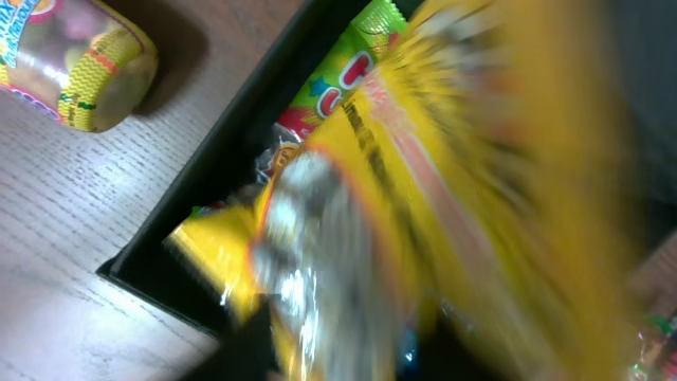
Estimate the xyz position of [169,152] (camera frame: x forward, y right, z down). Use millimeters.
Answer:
(203, -102, -23)

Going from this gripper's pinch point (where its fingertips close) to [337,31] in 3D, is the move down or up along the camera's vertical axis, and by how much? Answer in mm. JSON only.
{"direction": "up", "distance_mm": 120}

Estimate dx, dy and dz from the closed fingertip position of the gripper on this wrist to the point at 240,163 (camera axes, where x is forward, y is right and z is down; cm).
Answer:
(9.3, -5.4, -4.9)

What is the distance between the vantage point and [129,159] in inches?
7.93

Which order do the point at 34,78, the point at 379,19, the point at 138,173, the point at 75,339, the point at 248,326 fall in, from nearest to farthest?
1. the point at 248,326
2. the point at 34,78
3. the point at 379,19
4. the point at 138,173
5. the point at 75,339

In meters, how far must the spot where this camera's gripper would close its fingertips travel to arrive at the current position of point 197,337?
0.184

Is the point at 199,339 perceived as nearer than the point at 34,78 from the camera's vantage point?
No

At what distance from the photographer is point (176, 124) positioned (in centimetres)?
20.0

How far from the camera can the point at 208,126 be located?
20.2 centimetres

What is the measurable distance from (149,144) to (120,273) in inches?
3.67

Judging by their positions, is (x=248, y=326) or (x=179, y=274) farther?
(x=179, y=274)

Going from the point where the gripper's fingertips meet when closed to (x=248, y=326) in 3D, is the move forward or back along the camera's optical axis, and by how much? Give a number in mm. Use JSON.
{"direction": "back", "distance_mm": 22}

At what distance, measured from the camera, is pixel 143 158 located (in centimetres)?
20.2

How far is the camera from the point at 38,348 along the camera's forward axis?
224mm

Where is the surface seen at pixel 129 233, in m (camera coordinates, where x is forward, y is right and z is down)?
(0.212, -0.132, 0.026)

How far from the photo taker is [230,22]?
0.190 metres

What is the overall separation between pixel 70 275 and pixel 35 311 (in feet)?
0.113

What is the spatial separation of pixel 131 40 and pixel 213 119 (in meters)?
0.060

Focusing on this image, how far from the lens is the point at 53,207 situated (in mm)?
203

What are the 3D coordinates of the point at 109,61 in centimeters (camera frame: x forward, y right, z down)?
(14.3, -9.7, -5.4)

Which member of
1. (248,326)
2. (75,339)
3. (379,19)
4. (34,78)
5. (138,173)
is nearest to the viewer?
(248,326)

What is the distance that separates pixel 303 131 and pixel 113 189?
122 millimetres

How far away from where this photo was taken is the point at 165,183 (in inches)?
8.17

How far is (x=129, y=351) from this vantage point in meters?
0.232

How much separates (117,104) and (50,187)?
0.291 feet

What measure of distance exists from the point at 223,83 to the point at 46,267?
160 millimetres
